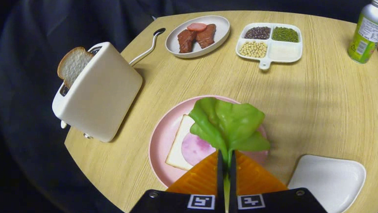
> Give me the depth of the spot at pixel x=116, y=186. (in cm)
30.9
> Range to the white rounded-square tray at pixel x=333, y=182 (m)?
0.144
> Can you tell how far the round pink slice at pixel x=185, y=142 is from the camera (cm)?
26.1
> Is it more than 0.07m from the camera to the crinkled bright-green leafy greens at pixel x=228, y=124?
yep
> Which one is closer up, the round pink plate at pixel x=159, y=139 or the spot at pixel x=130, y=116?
round pink plate at pixel x=159, y=139
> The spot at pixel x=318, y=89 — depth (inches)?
9.0
